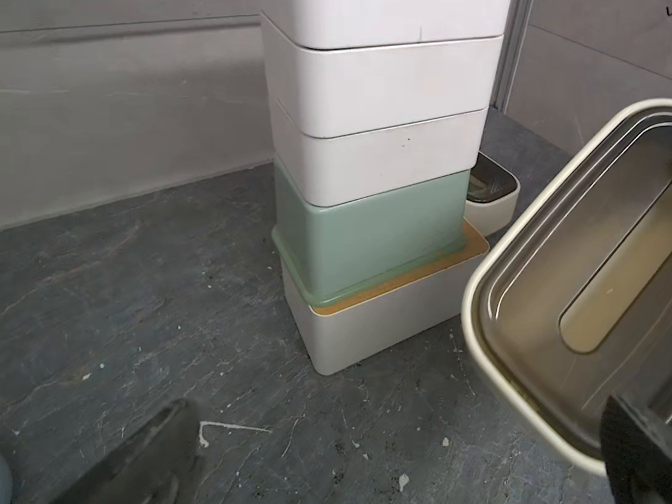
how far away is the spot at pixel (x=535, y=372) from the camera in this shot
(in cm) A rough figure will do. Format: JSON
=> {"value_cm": 20}
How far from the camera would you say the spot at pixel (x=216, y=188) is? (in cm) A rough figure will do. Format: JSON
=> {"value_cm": 68}
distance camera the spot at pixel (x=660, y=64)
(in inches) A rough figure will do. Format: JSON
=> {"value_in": 24}
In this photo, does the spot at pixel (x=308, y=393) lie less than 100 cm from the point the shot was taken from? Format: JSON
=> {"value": true}
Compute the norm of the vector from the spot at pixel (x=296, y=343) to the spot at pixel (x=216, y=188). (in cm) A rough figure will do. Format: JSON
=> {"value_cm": 31}
